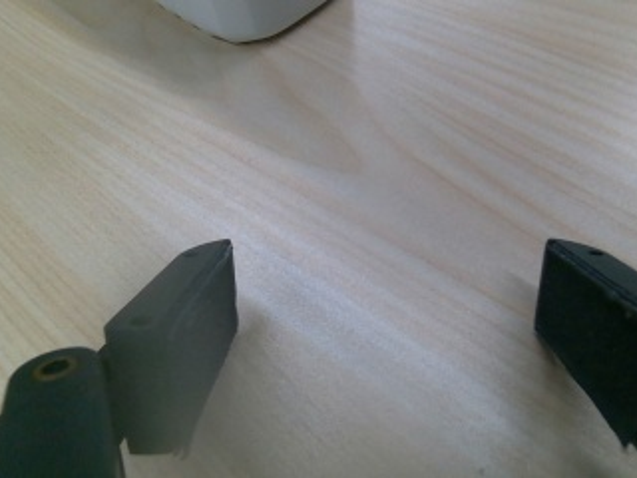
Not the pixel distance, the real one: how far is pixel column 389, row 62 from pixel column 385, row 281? about 8.4 centimeters
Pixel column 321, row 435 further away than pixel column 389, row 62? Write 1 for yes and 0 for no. 0
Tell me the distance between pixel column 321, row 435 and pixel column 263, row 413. about 1.4 centimeters
